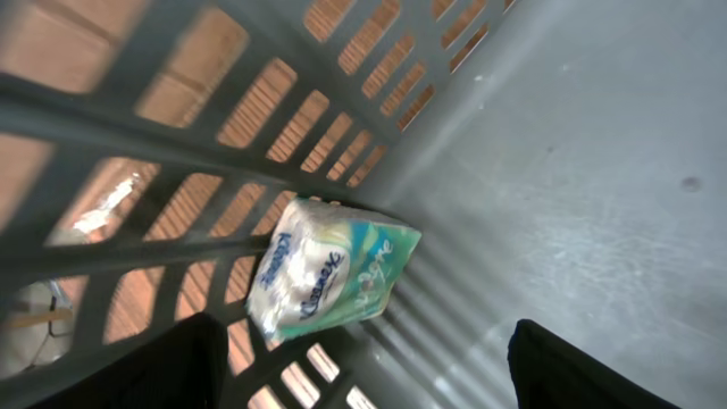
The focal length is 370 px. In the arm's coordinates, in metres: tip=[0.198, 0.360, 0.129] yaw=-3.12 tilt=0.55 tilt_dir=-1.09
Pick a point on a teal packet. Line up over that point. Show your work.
Teal packet: at (342, 248)
Where the gripper would land: (415, 275)
Gap right in the picture: about -0.021 m
Gap up in the picture: about 0.018 m
Picture right, in the arm's axes = (cos(yaw), sin(yaw)) = (cos(-3.12), sin(-3.12)) = (-1.000, -0.022)
Picture up, in the arm's axes = (-sin(yaw), cos(yaw)) = (0.022, -1.000)
Move = gap right * picture right + gap up * picture up = -0.021 * (-1.000, -0.022) + 0.018 * (0.022, -1.000) = (0.021, -0.018) m
Goal = tip + move = (0.198, 0.360) + (0.021, -0.018) = (0.219, 0.342) m
Length of the move = sqrt(0.021^2 + (-0.018)^2) = 0.028 m
Already lined up (within 0.02 m)? 0.028 >= 0.02, so no
